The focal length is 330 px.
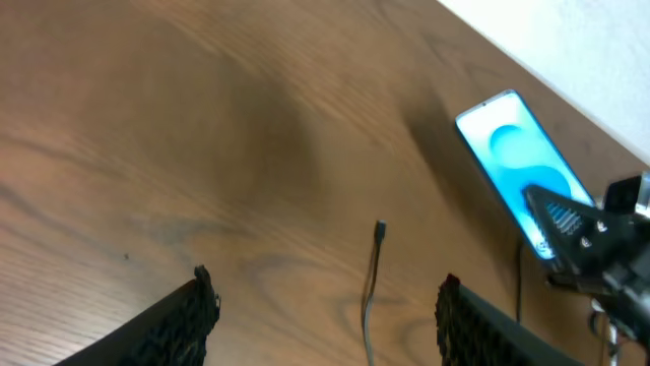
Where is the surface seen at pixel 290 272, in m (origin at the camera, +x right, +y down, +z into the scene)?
(-0.041, 0.100, 0.369)

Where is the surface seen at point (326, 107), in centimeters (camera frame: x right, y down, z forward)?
(-0.1, -10.3, 44.5)

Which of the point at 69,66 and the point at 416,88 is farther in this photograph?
the point at 416,88

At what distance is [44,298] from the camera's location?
0.911 feet

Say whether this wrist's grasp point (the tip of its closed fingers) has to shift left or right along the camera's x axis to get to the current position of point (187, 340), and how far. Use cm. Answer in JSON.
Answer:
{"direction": "left", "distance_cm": 3.4}

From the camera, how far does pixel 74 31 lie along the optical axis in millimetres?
341

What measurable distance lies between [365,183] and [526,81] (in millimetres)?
461

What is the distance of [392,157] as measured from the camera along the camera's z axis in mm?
469

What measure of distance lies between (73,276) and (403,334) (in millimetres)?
355

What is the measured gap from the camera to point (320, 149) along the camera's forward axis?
42.5 centimetres

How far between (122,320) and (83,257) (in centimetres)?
6.7

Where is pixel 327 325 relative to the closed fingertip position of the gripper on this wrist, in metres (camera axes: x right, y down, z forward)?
(0.001, 0.126, 0.275)

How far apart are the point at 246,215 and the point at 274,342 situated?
0.137m

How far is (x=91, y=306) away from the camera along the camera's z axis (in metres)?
0.289

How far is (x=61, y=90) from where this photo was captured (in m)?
0.322

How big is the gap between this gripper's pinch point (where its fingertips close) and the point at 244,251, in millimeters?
276

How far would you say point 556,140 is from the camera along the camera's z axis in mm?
646

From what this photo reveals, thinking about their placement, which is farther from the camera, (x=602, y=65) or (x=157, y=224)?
(x=602, y=65)

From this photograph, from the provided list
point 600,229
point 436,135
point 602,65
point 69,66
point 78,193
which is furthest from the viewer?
point 602,65

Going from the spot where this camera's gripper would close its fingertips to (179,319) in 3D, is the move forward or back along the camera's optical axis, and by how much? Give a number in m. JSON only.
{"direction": "back", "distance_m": 0.018}

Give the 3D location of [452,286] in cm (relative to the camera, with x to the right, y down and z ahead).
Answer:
(3.4, 2.8, 8.8)

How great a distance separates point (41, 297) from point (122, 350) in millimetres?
308

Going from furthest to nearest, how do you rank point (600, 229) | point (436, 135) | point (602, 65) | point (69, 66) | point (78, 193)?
point (602, 65) > point (436, 135) > point (69, 66) > point (78, 193) > point (600, 229)

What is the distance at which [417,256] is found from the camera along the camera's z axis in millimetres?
442

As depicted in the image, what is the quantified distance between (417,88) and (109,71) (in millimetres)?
417

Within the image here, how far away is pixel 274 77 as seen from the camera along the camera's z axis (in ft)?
1.393
